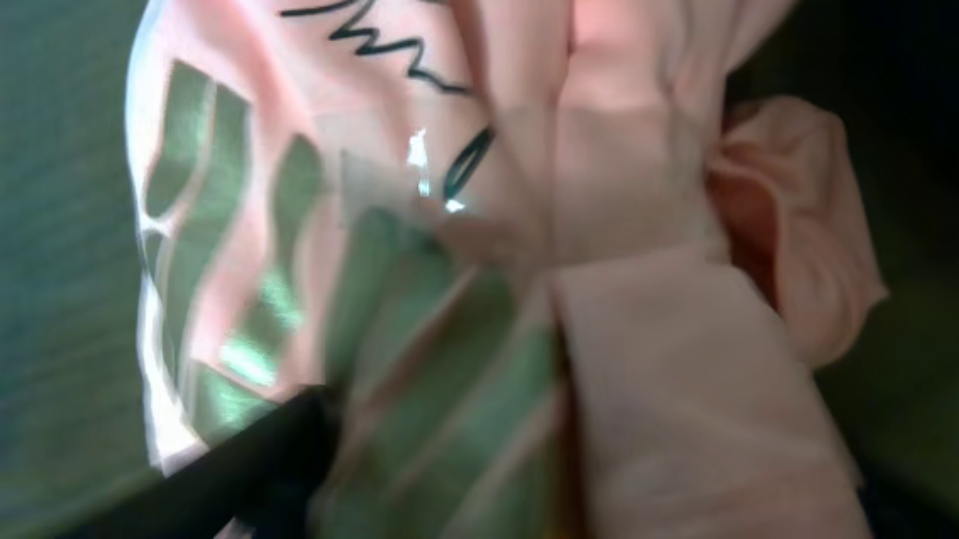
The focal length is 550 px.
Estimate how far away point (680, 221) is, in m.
0.075
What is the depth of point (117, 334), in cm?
14.5
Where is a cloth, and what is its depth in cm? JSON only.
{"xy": [465, 217], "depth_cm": 7.3}
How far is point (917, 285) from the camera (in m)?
0.097
